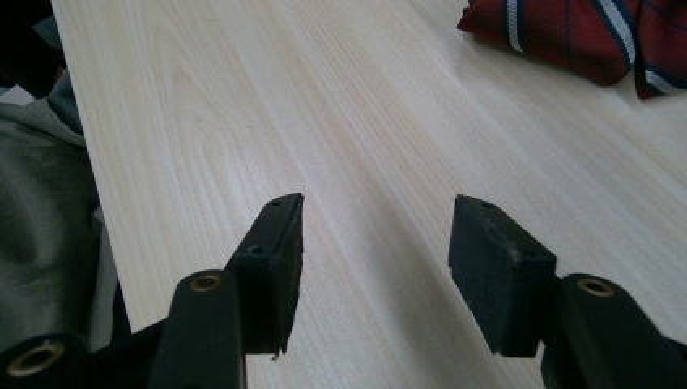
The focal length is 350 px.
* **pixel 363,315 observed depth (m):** 0.141
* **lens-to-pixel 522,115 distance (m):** 0.146
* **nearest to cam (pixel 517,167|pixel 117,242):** pixel 517,167
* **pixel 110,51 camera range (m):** 0.223
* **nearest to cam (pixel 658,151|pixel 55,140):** pixel 658,151
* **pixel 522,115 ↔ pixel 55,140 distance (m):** 0.332
